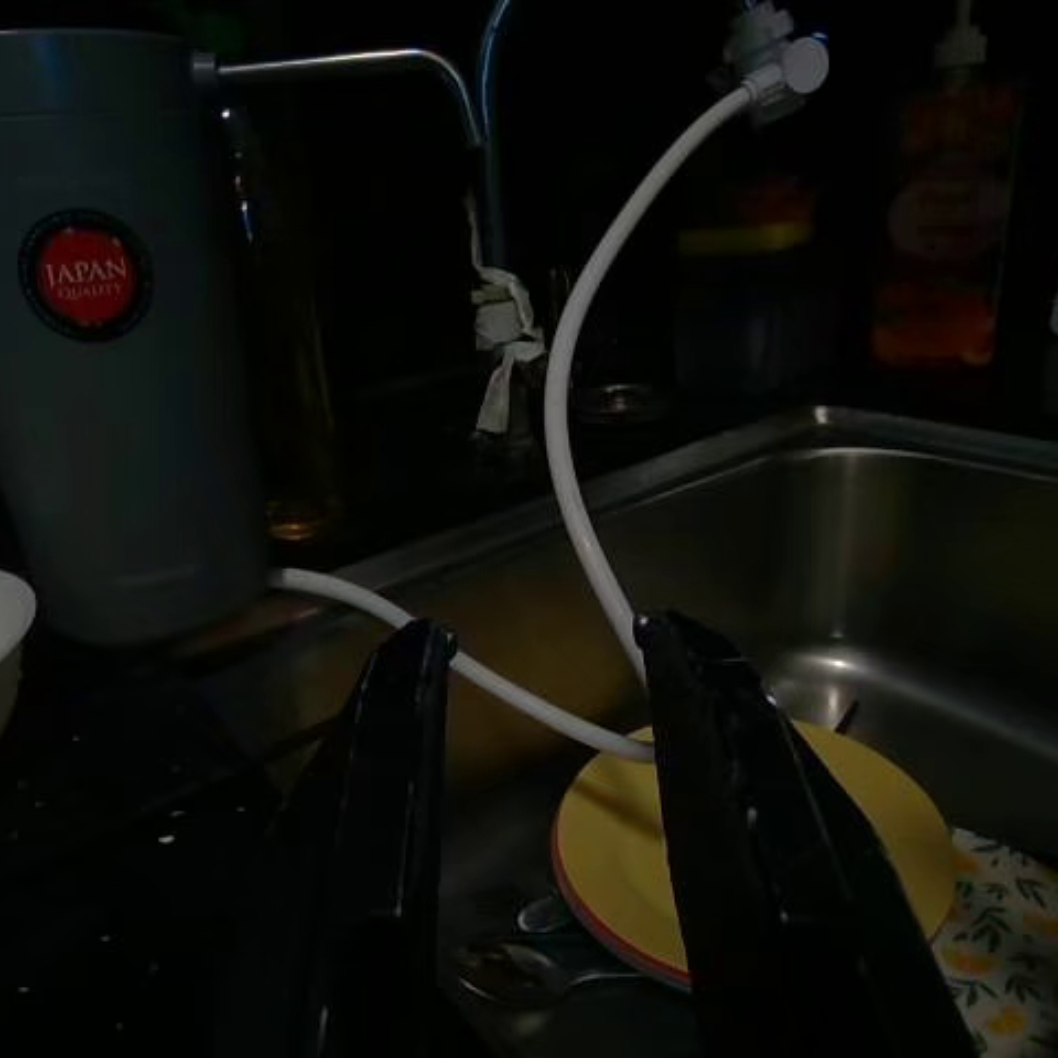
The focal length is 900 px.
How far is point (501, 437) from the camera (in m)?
0.595
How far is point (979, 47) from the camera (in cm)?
64.3
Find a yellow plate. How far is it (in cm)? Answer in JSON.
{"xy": [611, 858], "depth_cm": 53.2}
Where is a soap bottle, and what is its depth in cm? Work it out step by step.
Pixel: (940, 276)
Edge pixels: (897, 179), (1008, 191)
Span in the image = sqrt((1008 - 897)^2 + (191 - 179)^2) = 112 px
True span: about 7.9 cm
Depth = focal length * true span / span in the image = 900 * 7.9 / 112 = 63.5 cm
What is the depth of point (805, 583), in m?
0.679
